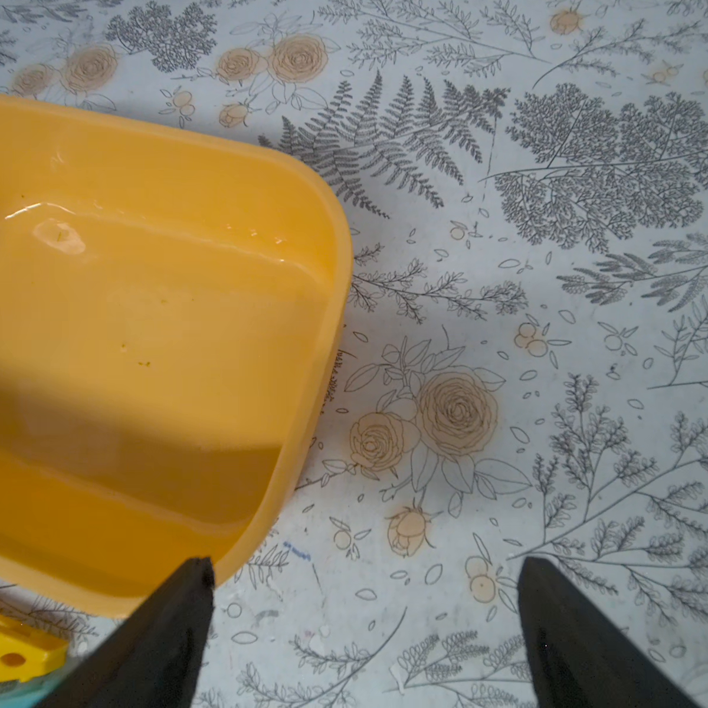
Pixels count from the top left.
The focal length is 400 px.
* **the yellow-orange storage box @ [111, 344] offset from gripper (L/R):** left by 5.5 inches
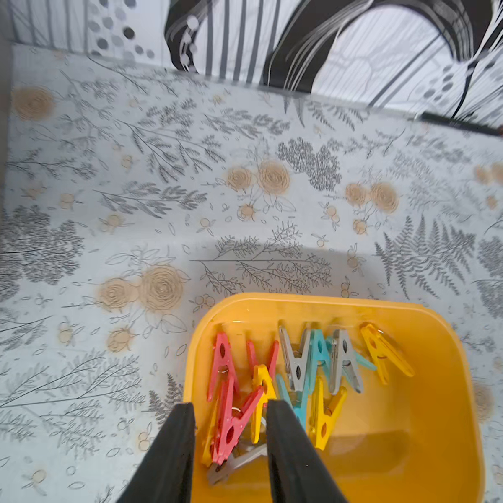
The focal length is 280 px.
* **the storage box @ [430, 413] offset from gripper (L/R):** right by 7.8 inches
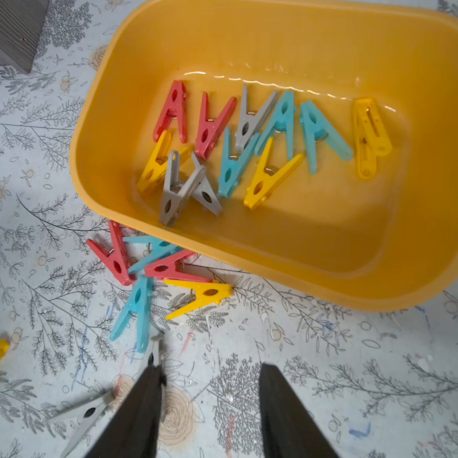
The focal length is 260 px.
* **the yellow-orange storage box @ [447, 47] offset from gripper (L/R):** right by 5.3 inches
